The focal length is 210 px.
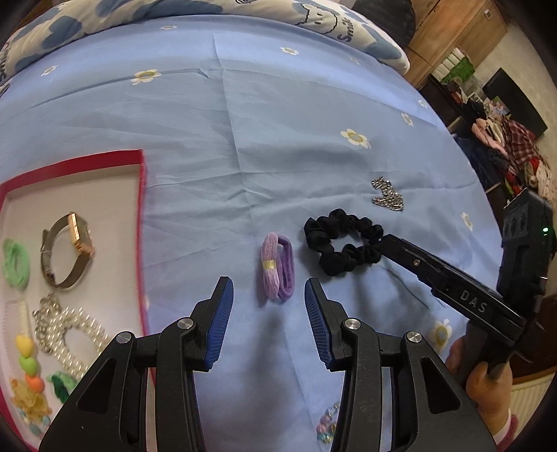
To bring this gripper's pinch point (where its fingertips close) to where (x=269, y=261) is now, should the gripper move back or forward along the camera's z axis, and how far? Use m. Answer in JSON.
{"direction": "forward", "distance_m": 0.021}

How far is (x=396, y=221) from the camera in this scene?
0.238 m

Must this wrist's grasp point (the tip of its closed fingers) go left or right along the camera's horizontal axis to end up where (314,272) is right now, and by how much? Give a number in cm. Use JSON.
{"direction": "right", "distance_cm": 3.9}

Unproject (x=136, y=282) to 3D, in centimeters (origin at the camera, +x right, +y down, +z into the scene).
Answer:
(-9.6, 3.9, 13.2)

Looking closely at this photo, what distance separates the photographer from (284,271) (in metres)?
0.162

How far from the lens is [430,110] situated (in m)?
0.570

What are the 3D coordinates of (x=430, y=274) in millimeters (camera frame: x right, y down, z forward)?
(110, 31, 114)

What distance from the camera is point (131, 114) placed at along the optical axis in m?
0.188

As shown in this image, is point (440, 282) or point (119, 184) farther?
point (119, 184)

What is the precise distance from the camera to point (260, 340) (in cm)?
14.1

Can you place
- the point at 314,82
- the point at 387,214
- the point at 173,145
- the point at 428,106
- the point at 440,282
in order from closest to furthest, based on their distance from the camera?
the point at 440,282
the point at 173,145
the point at 387,214
the point at 314,82
the point at 428,106

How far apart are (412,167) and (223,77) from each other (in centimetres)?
35.0

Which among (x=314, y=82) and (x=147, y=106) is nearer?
(x=147, y=106)

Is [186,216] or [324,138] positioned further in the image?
[324,138]

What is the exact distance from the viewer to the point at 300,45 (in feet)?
1.382

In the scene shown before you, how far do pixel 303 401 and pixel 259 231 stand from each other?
0.481ft

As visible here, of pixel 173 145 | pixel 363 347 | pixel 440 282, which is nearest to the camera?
pixel 363 347

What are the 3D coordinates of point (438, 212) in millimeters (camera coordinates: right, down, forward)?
(286, -28, 278)

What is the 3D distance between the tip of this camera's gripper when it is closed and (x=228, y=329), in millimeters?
47

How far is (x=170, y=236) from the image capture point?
6.11 inches

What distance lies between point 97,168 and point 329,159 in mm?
252

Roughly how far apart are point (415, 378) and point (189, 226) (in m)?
0.170

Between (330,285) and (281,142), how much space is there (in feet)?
0.522

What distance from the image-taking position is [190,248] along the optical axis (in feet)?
0.514

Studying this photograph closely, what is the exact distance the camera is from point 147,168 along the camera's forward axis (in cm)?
17.2

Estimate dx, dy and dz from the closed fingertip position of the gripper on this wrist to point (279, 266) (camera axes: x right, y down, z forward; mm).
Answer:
(8, -8, 23)

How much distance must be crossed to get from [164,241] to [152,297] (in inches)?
1.73
